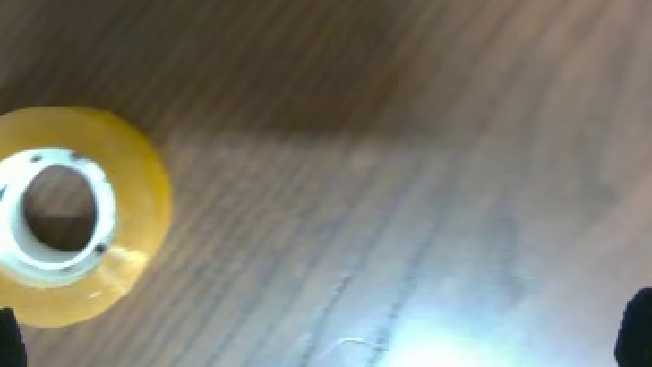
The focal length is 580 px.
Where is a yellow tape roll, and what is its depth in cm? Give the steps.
Position in the image: (58, 285)
Edge pixels: (53, 108), (53, 326)
Size in pixels = 326 − 108 = 218 px
Physical size ≈ 5.5 cm
Distance from the camera = focal length × physical size / size in pixels = 580 × 5.5 / 218 = 14.6 cm
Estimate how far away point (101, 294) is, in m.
0.144
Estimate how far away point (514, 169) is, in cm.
16.0
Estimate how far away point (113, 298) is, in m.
0.144
